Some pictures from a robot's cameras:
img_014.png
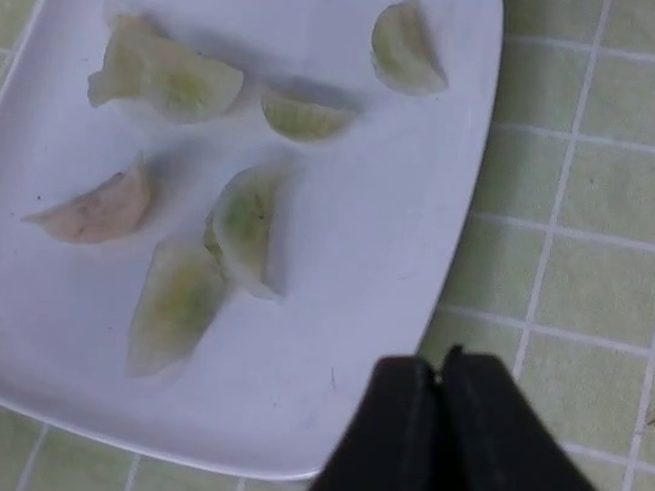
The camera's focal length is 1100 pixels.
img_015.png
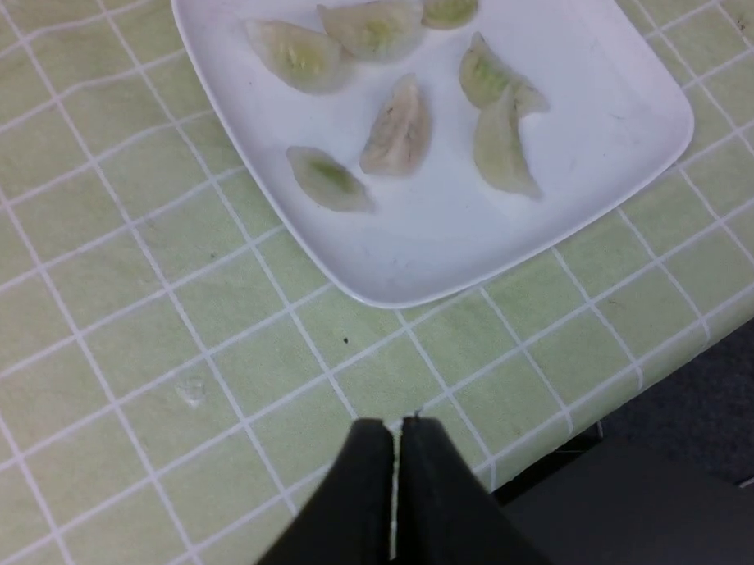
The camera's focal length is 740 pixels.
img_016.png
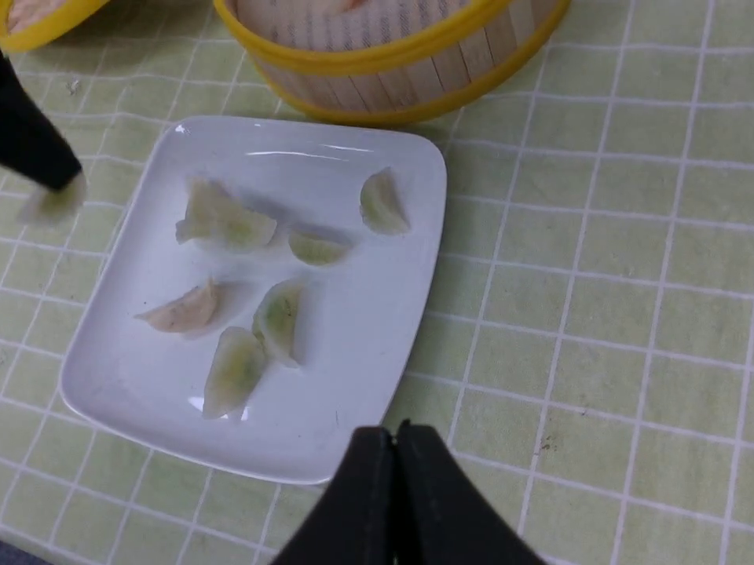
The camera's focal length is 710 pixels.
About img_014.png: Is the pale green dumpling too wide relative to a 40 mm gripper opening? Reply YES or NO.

NO.

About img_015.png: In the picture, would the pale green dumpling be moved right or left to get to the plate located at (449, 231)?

Right.

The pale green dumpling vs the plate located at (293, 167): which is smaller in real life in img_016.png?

The pale green dumpling.

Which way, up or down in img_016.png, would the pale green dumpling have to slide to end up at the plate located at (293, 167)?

Up.

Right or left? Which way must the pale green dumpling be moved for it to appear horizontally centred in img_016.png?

Right.

